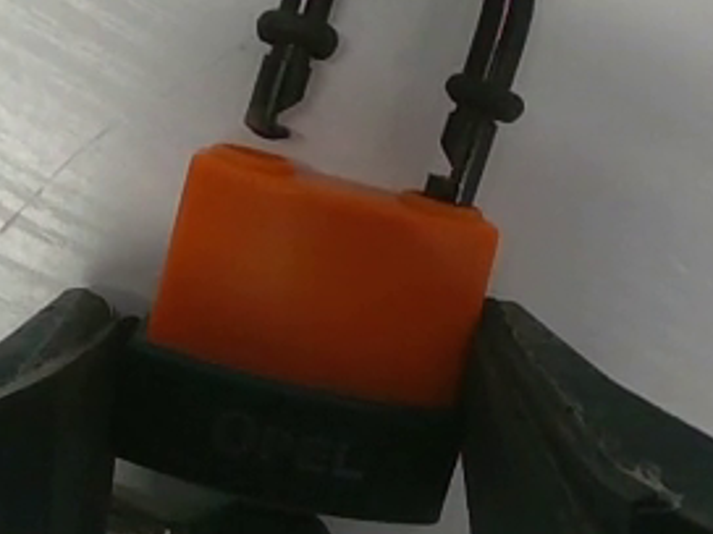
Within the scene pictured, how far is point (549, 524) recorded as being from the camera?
0.098 m

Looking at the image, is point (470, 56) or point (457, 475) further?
point (457, 475)

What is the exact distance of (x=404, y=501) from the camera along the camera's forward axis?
0.449 ft

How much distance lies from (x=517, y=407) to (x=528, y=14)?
0.184ft

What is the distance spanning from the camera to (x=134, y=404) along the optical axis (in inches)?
5.22

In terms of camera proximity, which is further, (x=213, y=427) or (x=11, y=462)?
(x=213, y=427)

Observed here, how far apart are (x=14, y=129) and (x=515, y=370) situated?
3.04 inches

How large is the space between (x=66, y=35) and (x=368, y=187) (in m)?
0.047

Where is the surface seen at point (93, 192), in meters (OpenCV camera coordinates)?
(-0.038, -0.011, 0.146)

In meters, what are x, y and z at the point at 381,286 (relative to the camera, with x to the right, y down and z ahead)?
(0.003, 0.002, 0.131)

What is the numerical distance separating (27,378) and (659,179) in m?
0.093

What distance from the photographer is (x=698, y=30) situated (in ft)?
0.474

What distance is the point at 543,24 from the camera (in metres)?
0.143

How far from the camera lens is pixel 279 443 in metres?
0.132

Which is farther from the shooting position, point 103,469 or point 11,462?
point 103,469

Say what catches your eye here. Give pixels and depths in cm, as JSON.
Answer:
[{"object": "orange padlock", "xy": [321, 268], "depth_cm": 13.0}]

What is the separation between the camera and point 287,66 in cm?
14.1

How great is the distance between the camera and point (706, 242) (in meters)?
0.154
